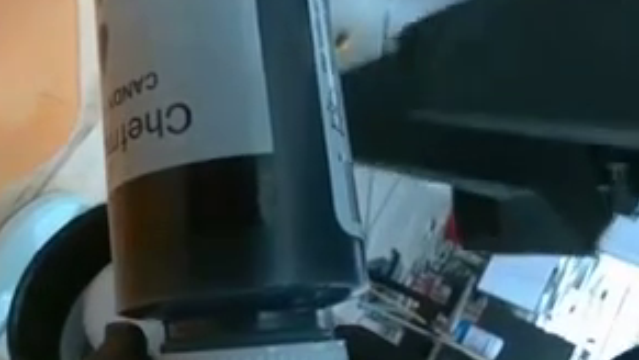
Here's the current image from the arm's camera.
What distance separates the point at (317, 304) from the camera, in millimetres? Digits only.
95
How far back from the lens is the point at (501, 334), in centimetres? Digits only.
357.5
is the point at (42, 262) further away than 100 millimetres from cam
Yes.
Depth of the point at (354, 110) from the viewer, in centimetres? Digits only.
14.6
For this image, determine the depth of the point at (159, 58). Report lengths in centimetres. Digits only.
9.5
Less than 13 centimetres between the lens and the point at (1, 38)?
No.
